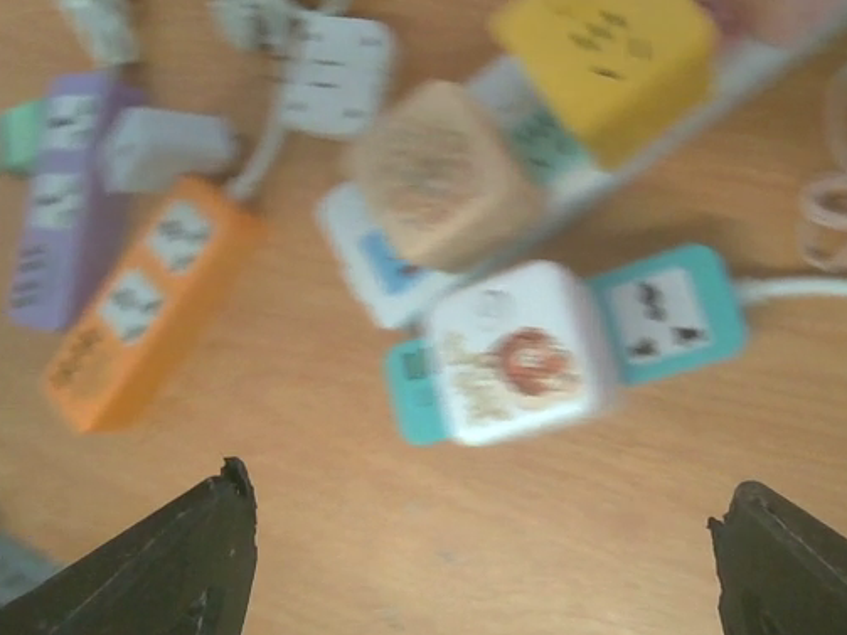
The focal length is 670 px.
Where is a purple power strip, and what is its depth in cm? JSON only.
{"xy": [76, 223], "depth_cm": 39.1}
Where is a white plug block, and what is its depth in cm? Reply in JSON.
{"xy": [155, 147], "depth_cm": 34.2}
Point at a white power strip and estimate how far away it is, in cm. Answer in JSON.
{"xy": [750, 63], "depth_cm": 27.5}
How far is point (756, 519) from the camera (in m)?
0.081
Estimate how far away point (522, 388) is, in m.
0.228
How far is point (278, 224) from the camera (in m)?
0.379
